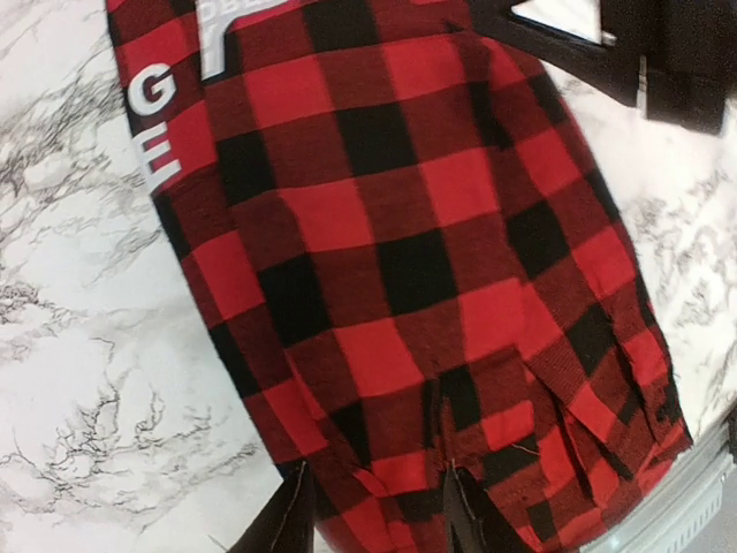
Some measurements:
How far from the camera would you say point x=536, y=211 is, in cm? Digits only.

21.6

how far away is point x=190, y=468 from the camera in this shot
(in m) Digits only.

0.179

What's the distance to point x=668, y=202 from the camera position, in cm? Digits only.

25.6

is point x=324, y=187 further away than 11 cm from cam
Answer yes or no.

Yes

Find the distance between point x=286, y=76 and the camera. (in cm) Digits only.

18.0

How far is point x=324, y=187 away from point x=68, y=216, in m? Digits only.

0.154

